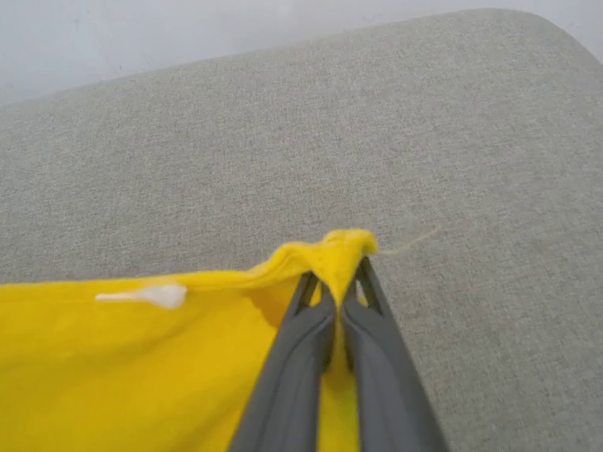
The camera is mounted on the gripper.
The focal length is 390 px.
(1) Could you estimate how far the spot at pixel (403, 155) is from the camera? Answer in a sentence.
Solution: Measured from the camera, the spot at pixel (403, 155) is 23.9cm away.
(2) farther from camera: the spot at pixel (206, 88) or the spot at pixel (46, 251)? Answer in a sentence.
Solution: For the spot at pixel (206, 88) versus the spot at pixel (46, 251), the deeper object is the spot at pixel (206, 88).
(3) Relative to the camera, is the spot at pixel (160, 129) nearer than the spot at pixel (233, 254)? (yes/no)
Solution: no
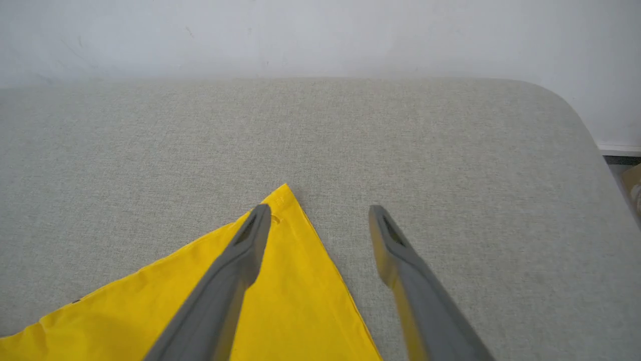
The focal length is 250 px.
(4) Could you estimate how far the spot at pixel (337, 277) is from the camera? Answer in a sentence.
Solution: Measured from the camera, the spot at pixel (337, 277) is 19.9cm away.
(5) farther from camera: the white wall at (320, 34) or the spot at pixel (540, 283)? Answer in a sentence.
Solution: For the white wall at (320, 34) versus the spot at pixel (540, 283), the deeper object is the white wall at (320, 34).
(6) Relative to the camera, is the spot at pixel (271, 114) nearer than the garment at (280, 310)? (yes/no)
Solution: no
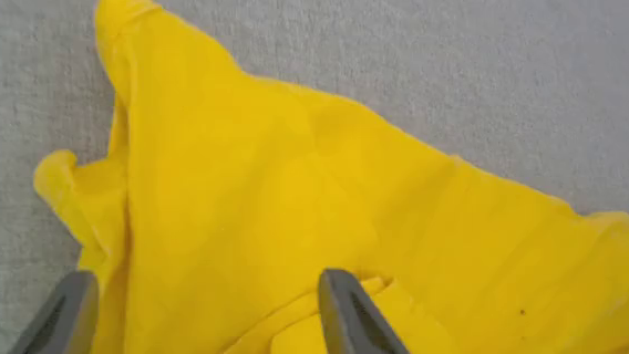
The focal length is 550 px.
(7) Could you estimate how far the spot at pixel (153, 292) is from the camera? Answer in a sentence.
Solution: Measured from the camera, the spot at pixel (153, 292) is 13.3cm away.
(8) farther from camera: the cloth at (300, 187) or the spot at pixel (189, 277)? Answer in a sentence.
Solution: For the cloth at (300, 187) versus the spot at pixel (189, 277), the deeper object is the cloth at (300, 187).
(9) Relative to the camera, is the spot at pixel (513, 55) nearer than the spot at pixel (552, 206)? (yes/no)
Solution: no
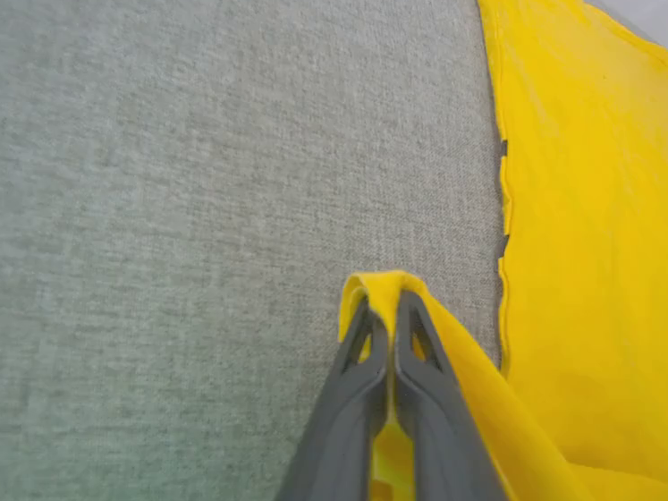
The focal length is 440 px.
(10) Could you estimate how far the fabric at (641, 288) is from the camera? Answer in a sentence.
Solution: Measured from the camera, the fabric at (641, 288) is 17.2cm away.
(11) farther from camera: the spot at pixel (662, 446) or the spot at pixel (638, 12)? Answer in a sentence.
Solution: For the spot at pixel (662, 446) versus the spot at pixel (638, 12), the deeper object is the spot at pixel (638, 12).
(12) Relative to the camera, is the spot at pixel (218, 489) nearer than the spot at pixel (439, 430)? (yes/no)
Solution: no
